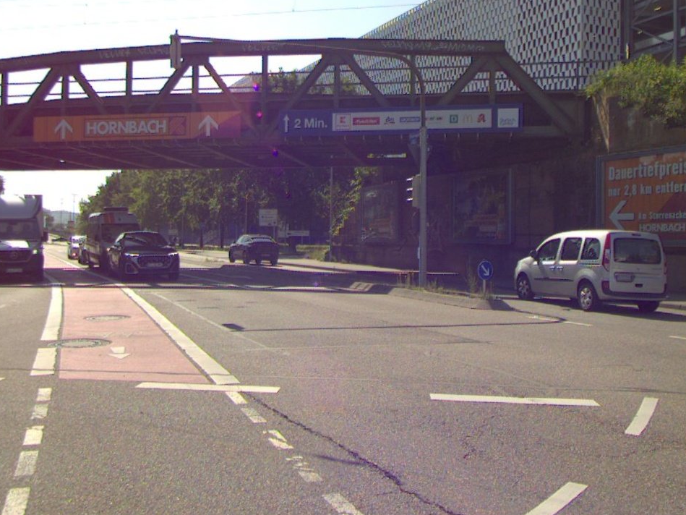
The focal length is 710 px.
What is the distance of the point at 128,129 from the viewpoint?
91.6 ft

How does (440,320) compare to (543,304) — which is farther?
(543,304)

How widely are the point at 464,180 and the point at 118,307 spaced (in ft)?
63.0

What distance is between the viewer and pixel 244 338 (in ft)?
33.8

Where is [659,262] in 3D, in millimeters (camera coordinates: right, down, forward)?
(6781, 79, 15853)

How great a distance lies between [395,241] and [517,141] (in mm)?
8743

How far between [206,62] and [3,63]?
9.00m

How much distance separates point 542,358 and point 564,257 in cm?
851

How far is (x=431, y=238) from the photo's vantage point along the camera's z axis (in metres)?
32.9

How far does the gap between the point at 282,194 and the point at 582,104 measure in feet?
133

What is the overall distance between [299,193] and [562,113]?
47595mm

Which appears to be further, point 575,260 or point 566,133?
point 566,133

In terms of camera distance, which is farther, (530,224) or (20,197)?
(530,224)

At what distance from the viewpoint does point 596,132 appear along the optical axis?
2456cm

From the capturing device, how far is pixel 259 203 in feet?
215

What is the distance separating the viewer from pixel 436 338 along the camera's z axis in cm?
1056

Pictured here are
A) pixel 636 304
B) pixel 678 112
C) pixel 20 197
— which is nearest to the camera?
pixel 636 304

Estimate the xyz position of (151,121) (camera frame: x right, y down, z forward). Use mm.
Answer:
(-7677, -5227, 27791)

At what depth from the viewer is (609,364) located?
28.6ft

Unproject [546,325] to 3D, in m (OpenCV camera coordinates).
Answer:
(3.41, 1.09, 12.38)

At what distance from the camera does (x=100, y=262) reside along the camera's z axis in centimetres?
3035

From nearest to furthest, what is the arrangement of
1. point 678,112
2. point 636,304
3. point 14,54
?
point 636,304, point 678,112, point 14,54

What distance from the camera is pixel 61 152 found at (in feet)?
112
